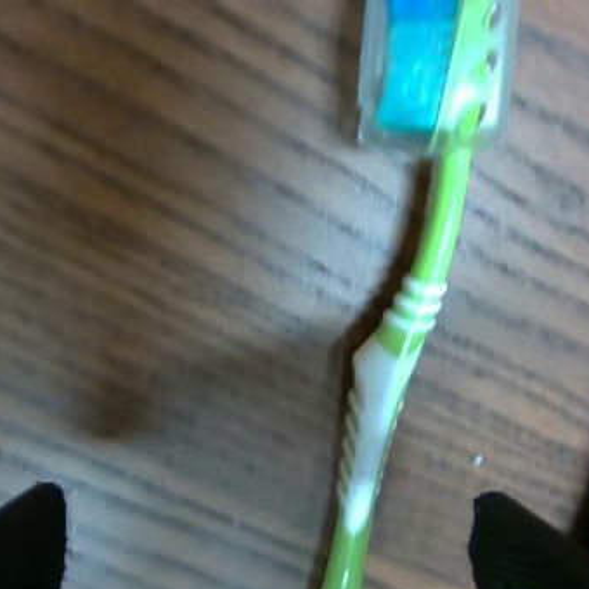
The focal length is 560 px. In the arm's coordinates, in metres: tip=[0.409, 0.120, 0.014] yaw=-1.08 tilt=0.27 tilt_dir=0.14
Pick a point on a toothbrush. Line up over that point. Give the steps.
Toothbrush: pixel (439, 42)
Spot straight below the gripper: (259, 451)
Gap right in the image: about 0.028 m
Gap up in the image: about 0.077 m
Image right, in the arm's axes = (cos(yaw), sin(yaw)) = (cos(-1.08), sin(-1.08)) = (0.471, -0.882)
Image up, in the arm's axes = (-sin(yaw), cos(yaw)) = (0.882, 0.471)
Move = gap right * image right + gap up * image up = 0.028 * (0.471, -0.882) + 0.077 * (0.882, 0.471) = (0.081, 0.012) m
Target = tip + move = (0.409, 0.120) + (0.081, 0.012) = (0.490, 0.132) m
Distance to move = sqrt(0.081^2 + 0.012^2) = 0.082 m
Lined up before the move (within 0.02 m)? 0.082 >= 0.02, so no
